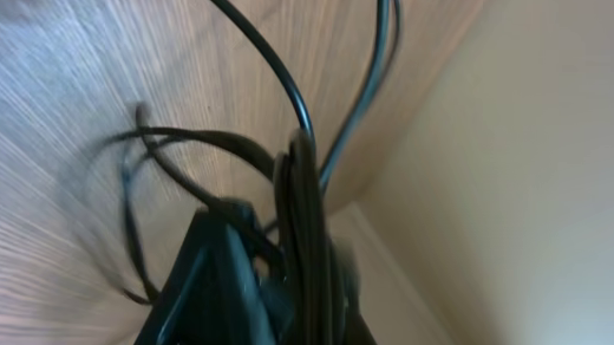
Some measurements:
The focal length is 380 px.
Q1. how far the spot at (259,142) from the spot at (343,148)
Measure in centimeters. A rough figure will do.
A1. The spot at (343,148) lies at a distance from the spot at (259,142) of about 19 cm.

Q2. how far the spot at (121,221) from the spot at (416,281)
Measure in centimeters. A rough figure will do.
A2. The spot at (416,281) lies at a distance from the spot at (121,221) of about 78 cm.

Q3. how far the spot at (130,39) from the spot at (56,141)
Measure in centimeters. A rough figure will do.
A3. The spot at (56,141) lies at a distance from the spot at (130,39) of about 9 cm.

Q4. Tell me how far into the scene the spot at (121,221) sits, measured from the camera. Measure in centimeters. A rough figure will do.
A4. The image puts the spot at (121,221) at a depth of 39 cm.

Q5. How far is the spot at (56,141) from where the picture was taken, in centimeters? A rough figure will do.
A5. The spot at (56,141) sits 25 cm from the camera.

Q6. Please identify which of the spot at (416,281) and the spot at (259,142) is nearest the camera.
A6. Of the spot at (259,142) and the spot at (416,281), the one nearer the lens is the spot at (259,142).

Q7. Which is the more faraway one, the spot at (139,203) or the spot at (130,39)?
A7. As for the spot at (139,203) and the spot at (130,39), the farther away is the spot at (139,203).

